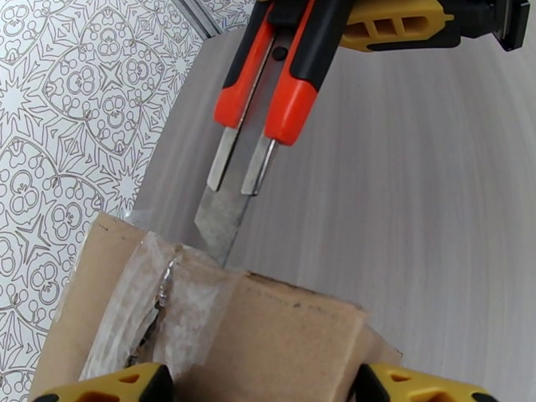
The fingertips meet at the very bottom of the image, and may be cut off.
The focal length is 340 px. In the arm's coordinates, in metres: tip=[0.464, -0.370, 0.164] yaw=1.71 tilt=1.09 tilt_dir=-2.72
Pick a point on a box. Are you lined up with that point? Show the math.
Box: at (272, 362)
Where the gripper would land if lowered vertically: (268, 384)
Gap right in the image: about 0.006 m
Gap up in the image: about 0.005 m
Image right, in the arm's axes = (cos(yaw), sin(yaw)) = (cos(1.71), sin(1.71)) = (-0.139, 0.990)
Image up, in the arm's axes = (-sin(yaw), cos(yaw)) = (-0.990, -0.139)
Move = gap right * image right + gap up * image up = 0.006 * (-0.139, 0.990) + 0.005 * (-0.990, -0.139) = (-0.006, 0.005) m
New position = tip + move = (0.464, -0.370) + (-0.006, 0.005) = (0.458, -0.365) m
Distance to move = sqrt((-0.006)^2 + 0.005^2) = 0.008 m
Lined up (within 0.02 m)? 0.008 < 0.02, so yes
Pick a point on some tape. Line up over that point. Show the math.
Tape: at (185, 308)
Where the gripper would land if lowered vertically: (268, 384)
Gap right in the image: about -0.023 m
Gap up in the image: about 0.023 m
Image right, in the arm's axes = (cos(yaw), sin(yaw)) = (cos(1.71), sin(1.71)) = (-0.139, 0.990)
Image up, in the arm's axes = (-sin(yaw), cos(yaw)) = (-0.990, -0.139)
Move = gap right * image right + gap up * image up = -0.023 * (-0.139, 0.990) + 0.023 * (-0.990, -0.139) = (-0.020, -0.026) m
New position = tip + move = (0.464, -0.370) + (-0.020, -0.026) = (0.444, -0.396) m
Distance to move = sqrt((-0.020)^2 + (-0.026)^2) = 0.033 m
Lined up to begin with (within 0.02 m)? 0.033 >= 0.02, so no
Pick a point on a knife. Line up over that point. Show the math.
Knife: at (296, 67)
Where the gripper would land if lowered vertically: (268, 384)
Gap right in the image: about 0.028 m
Gap up in the image: about 0.081 m
Image right, in the arm's axes = (cos(yaw), sin(yaw)) = (cos(1.71), sin(1.71)) = (-0.139, 0.990)
Image up, in the arm's axes = (-sin(yaw), cos(yaw)) = (-0.990, -0.139)
Move = gap right * image right + gap up * image up = 0.028 * (-0.139, 0.990) + 0.081 * (-0.990, -0.139) = (-0.084, 0.016) m
New position = tip + move = (0.464, -0.370) + (-0.084, 0.016) = (0.380, -0.354) m
Distance to move = sqrt((-0.084)^2 + 0.016^2) = 0.086 m
Lined up to begin with (within 0.02 m)? 0.086 >= 0.02, so no
